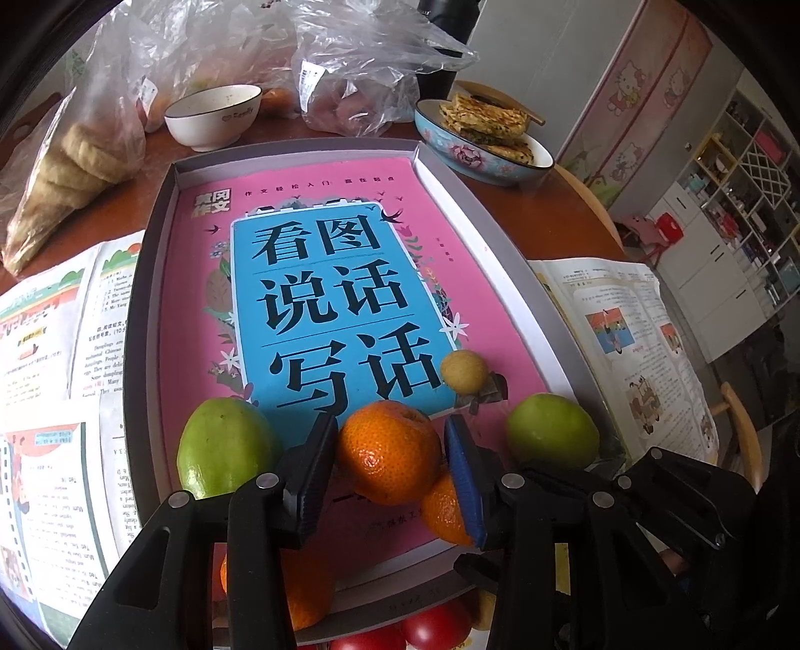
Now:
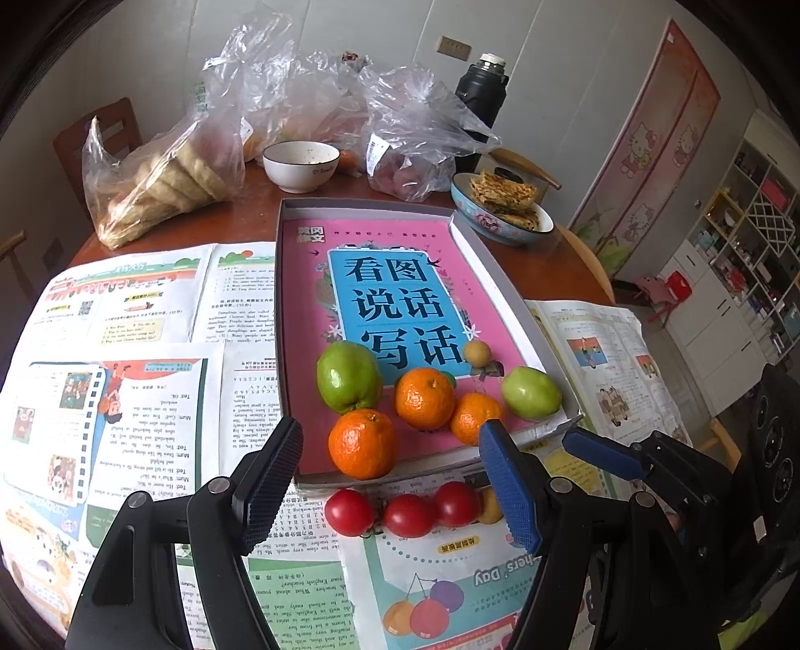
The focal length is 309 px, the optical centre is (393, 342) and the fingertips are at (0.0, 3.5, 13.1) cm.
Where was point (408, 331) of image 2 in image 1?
[348, 342]
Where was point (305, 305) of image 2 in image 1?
[190, 319]
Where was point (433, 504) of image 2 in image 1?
[399, 631]
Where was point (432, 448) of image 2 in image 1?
[392, 553]
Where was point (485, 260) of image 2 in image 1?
[469, 208]
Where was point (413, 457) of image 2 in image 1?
[362, 577]
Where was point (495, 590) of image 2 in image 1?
out of view
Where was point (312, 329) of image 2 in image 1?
[196, 362]
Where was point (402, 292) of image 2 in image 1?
[339, 272]
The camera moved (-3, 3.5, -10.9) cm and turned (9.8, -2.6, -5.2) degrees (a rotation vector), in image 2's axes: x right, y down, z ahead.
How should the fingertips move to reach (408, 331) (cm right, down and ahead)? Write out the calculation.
In image 1: (348, 342)
Lens distortion: small
Corrected for the turn = (348, 342) rotated by (-9.8, 2.6, 5.2) degrees = (360, 392)
Shift in y = 392 - 331 = 61 px
Pixels from centre = 392 - 342 = 50 px
Depth = (focal length · move down - pixels from centre · move ahead) / shift = (309 · 3.5 - 50 · (-10.9)) / 61 = (1081.5 - (-545)) / 61 = 1626.5 / 61 = 26.7 cm
Right of the camera = (x - centre x) · depth / focal length = (408 - 393) · 26.7 / 309 = 1.3 cm
Down from the camera = (y - centre y) · depth / focal length = (331 - 342) · 26.7 / 309 = -1.0 cm
Offset = (right, down, depth) - fingertips = (1.3, -1.0, 26.7) - (0.0, 3.5, 13.1) = (1.3, -4.5, 13.6) cm
Between the fingers? no
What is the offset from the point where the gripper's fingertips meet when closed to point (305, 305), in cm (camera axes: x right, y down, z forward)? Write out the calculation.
In image 1: (190, 319)
Lens distortion: too large to triangulate
Estimated depth ≈ 26.0 cm
Right of the camera ≈ -7.7 cm
Down from the camera ≈ -3.2 cm
Offset = (right, down, depth) - fingertips = (-7.7, -3.2, 26.0) - (0.0, 3.5, 13.1) = (-7.7, -6.7, 12.9) cm
Between the fingers? no
